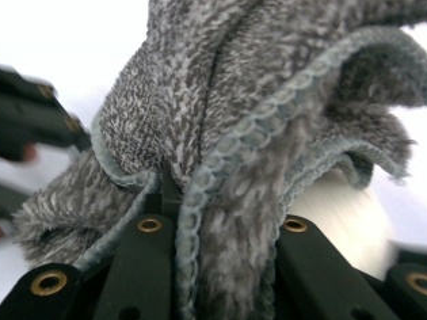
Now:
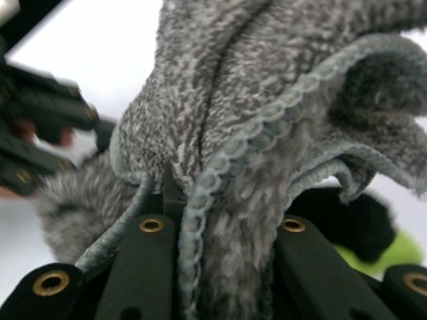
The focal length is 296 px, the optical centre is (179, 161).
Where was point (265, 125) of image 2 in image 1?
moved
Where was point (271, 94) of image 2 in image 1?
moved
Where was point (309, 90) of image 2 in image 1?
moved
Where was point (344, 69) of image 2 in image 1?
moved
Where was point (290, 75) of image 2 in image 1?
moved
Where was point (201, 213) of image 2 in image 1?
moved
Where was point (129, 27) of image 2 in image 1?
out of view
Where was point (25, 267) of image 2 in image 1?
out of view
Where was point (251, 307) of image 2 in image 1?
on the gripper
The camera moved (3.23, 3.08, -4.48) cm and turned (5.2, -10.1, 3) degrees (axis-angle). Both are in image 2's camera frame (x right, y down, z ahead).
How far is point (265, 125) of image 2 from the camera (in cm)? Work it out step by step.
Match in image 1: it moved, so can't triangulate
Depth ≈ 6.4 cm
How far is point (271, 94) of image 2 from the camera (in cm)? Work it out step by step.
Match in image 1: it moved, so can't triangulate
Depth ≈ 6.6 cm
